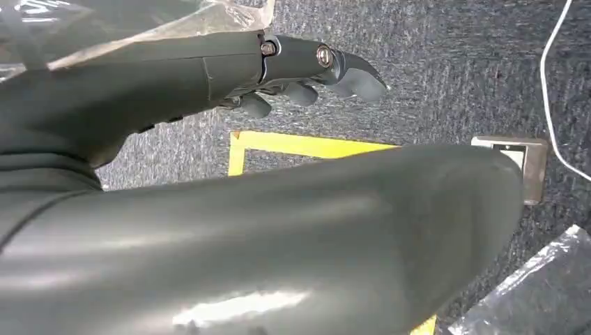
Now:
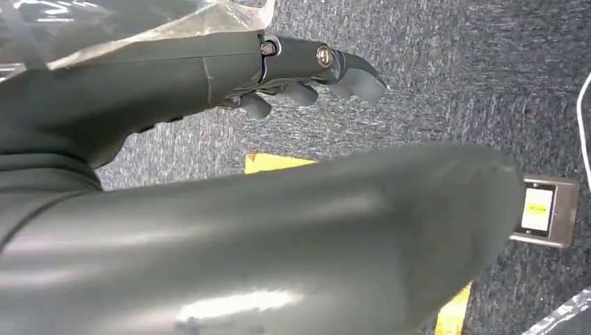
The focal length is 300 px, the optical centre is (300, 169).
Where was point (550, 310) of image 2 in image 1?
[522, 263]
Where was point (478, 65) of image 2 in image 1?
[452, 32]
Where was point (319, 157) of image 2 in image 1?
[302, 131]
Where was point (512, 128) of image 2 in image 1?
[485, 92]
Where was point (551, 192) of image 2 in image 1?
[522, 153]
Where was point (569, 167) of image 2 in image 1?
[538, 128]
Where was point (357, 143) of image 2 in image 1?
[338, 115]
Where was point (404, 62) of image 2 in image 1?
[381, 32]
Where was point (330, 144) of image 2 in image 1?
[312, 117]
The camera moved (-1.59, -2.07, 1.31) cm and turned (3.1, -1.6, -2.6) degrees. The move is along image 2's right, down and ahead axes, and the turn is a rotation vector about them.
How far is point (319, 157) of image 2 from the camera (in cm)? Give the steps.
Match in image 1: (302, 131)
Lens distortion: small
With the camera's turn undone = (302, 131) rotated by (-3.1, 1.6, 2.6) degrees = (312, 148)
Shift in y = 148 - 157 = -9 px, too small to triangulate
Depth by eye ≈ 65.3 cm
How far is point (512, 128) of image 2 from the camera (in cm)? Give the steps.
Match in image 1: (485, 92)
Lens distortion: small
With the camera's turn undone = (485, 92) rotated by (-3.1, 1.6, 2.6) degrees = (497, 117)
Shift in x = 497 - 512 = -15 px
Pixels from centre = 497 - 300 = 197 px
Depth = (focal length · move right - pixels from centre · move ahead) / shift = (300 · (-1.59) - 197 · 1.31) / (-15) = (-477 - 258.07) / (-15) = -735.07 / (-15) = 49.0 cm
